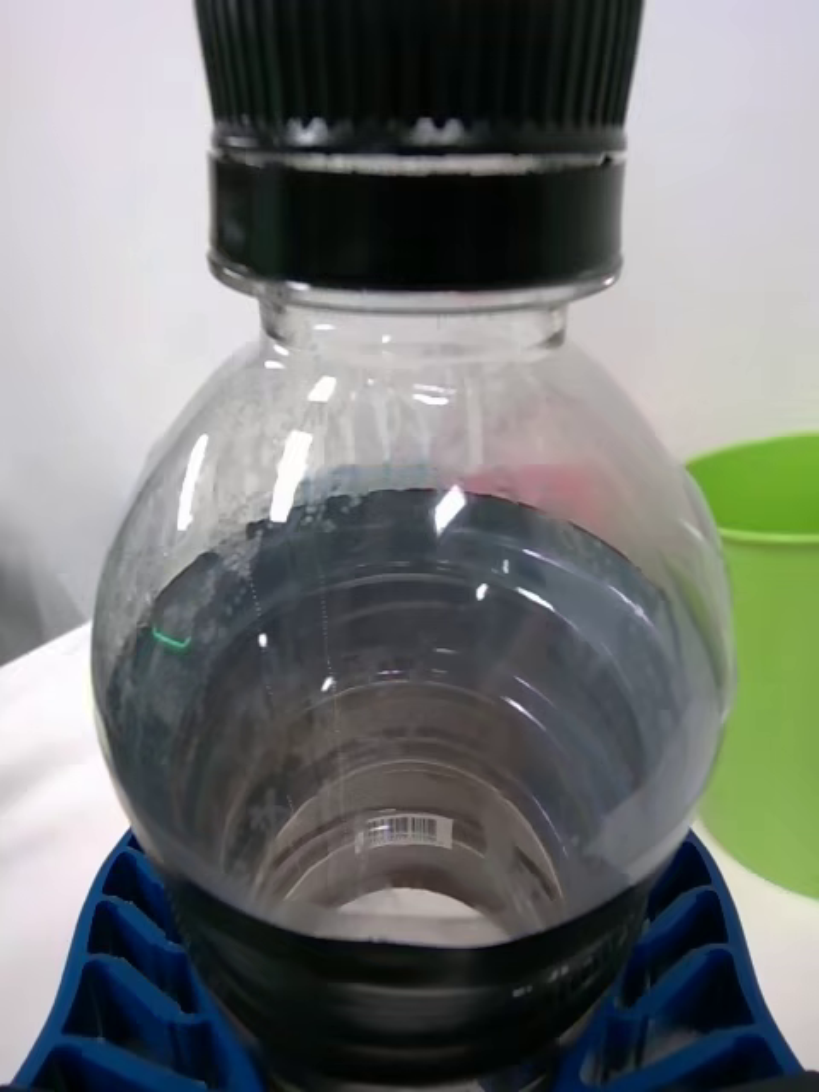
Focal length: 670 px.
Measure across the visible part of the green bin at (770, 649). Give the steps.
Physical size ≈ 25.5 cm
Edge pixels: (753, 442), (753, 871)
Size in pixels = 871 - 442 = 429 px
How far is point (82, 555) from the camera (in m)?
1.326
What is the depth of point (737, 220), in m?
0.405
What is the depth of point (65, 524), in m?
1.306
